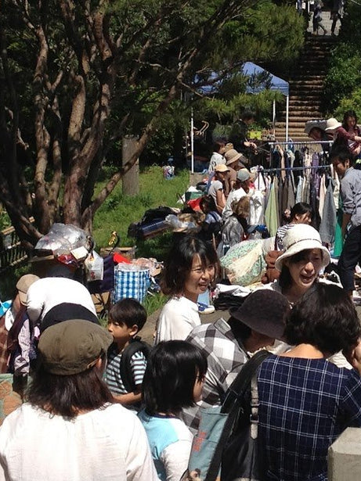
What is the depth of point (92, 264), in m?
9.945
